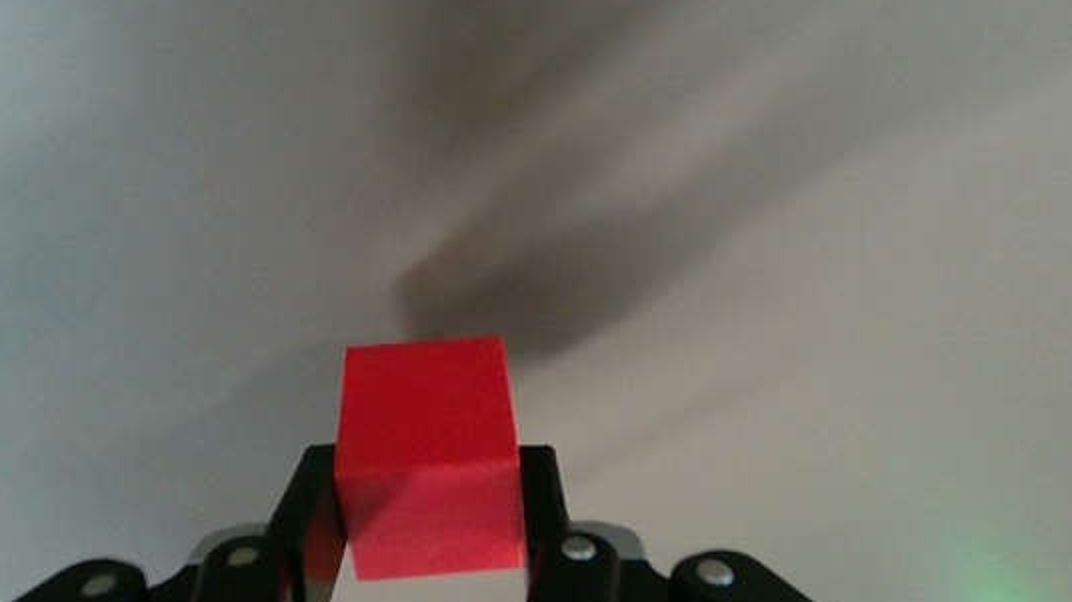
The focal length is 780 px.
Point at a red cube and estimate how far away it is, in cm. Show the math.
Pixel: (425, 455)
Opposite edges: (417, 342), (435, 575)
Size in pixels = √((435 - 417)² + (575 - 342)²) = 234 px
Real size ≈ 4.6 cm
Distance = focal length · real size / size in pixels = 780 · 4.6 / 234 = 15.3 cm
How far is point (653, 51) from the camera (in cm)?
14.4
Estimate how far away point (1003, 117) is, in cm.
15.8
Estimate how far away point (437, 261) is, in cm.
17.3
